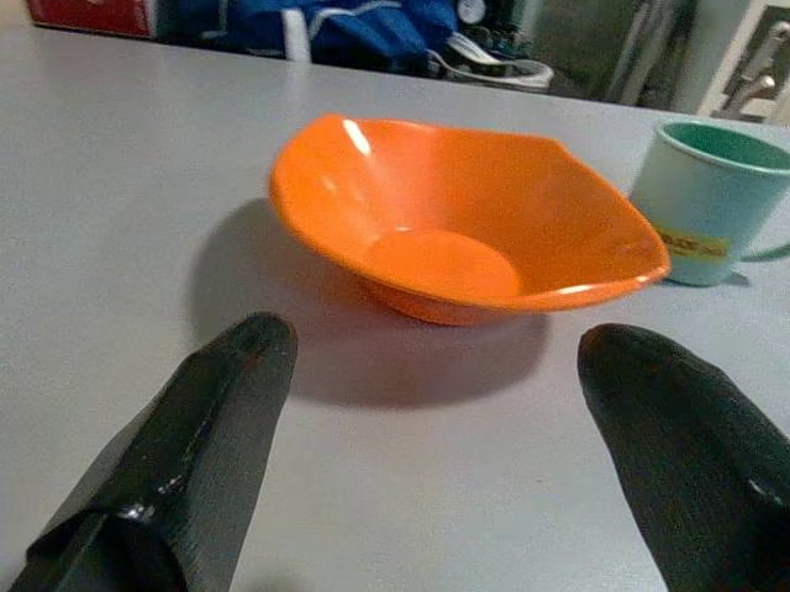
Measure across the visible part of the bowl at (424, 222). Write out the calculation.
Real size ≈ 17.3 cm
Endpoints: (274, 206), (666, 249)
Apparent size = √((666 − 274)² + (249 − 206)²) = 394 px
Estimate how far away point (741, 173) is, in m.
0.270
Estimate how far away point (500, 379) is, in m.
0.223
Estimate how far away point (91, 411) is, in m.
0.184
